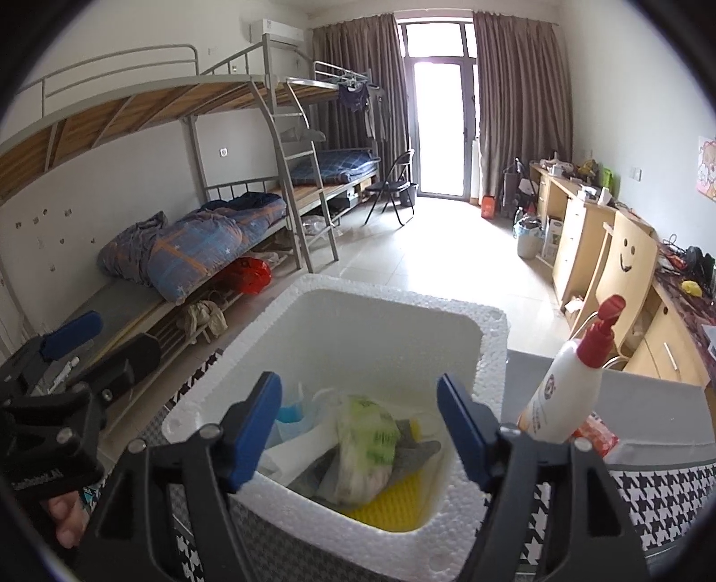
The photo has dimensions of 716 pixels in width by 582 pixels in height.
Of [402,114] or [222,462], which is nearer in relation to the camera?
[222,462]

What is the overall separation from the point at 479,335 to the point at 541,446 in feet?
0.42

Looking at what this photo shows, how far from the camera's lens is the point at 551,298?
1.42 m

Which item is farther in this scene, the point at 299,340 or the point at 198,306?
the point at 198,306

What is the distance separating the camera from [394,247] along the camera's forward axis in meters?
2.07

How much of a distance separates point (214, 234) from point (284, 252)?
87.6 centimetres

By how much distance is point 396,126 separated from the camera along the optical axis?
8.320ft

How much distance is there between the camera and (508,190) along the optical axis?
7.179 ft

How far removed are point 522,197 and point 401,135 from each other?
4.798ft

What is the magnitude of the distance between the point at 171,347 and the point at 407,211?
2.40 meters

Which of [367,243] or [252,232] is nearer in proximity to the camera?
[252,232]

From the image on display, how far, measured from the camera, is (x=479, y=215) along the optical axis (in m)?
2.55

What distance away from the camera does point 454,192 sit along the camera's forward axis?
2.94 meters

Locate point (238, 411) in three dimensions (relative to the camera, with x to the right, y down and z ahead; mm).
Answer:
(-40, 36, 81)

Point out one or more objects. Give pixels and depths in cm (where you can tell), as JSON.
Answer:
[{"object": "green-and-white plastic packet", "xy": [365, 448]}, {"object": "small red packet", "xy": [595, 434]}, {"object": "white foam box", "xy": [492, 340], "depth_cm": 17.4}, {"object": "grey cloth", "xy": [416, 452], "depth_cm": 21.3}, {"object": "yellow mat", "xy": [394, 511], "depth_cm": 17.9}]

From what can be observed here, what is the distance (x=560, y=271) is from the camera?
1.32 meters

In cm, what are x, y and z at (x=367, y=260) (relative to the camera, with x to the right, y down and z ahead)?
(6.7, -32.0, 193.1)

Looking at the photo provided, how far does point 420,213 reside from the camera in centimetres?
264.6
